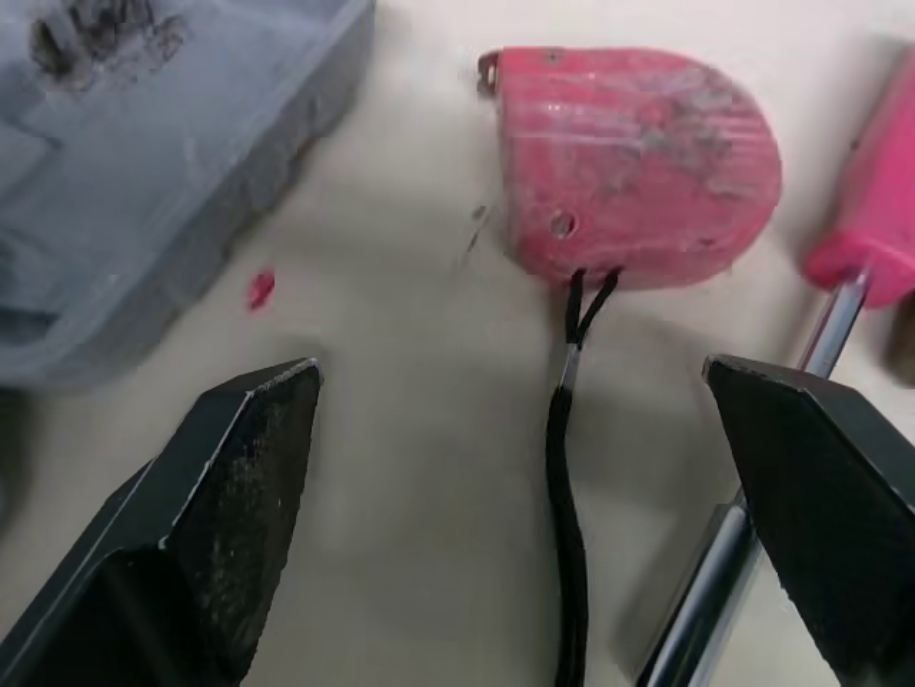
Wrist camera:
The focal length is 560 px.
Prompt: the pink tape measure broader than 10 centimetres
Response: no

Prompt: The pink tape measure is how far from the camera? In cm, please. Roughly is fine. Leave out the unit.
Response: 12

